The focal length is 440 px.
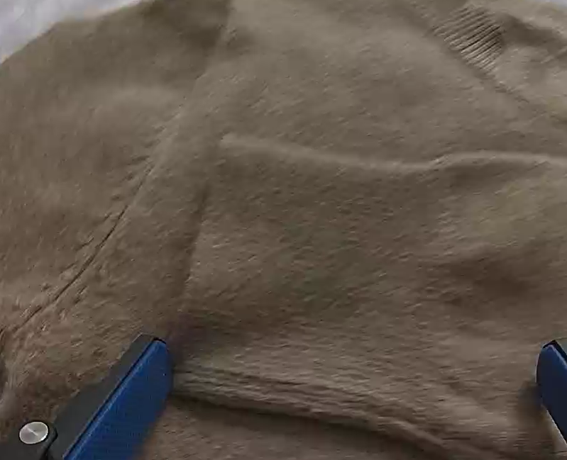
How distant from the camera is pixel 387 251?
10.9 centimetres

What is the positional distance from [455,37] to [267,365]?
12.1cm

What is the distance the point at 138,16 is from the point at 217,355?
127 millimetres

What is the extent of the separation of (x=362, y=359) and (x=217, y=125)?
0.076 metres

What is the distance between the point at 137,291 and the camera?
0.111m

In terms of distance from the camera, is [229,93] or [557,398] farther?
[229,93]

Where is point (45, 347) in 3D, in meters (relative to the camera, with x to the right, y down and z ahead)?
(-0.068, 0.033, 0.107)

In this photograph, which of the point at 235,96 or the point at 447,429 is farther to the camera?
the point at 235,96

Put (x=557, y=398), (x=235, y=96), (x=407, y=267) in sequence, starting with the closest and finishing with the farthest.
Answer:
(x=557, y=398), (x=407, y=267), (x=235, y=96)

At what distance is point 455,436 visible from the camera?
90 mm

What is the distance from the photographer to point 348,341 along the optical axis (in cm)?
10.4

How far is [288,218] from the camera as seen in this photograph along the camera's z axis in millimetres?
112

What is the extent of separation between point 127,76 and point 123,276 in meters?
0.070

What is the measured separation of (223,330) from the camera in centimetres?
10.7

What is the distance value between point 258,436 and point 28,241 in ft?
0.287

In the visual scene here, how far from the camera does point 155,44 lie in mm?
144

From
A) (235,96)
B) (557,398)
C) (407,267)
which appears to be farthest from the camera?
(235,96)

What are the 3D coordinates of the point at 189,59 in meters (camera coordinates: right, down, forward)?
(-0.033, -0.057, 0.139)

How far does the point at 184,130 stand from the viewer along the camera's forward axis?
0.126 metres

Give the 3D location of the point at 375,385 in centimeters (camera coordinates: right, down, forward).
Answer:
(2.1, 3.7, 9.7)

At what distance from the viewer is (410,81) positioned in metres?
0.126

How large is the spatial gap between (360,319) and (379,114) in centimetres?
5.9
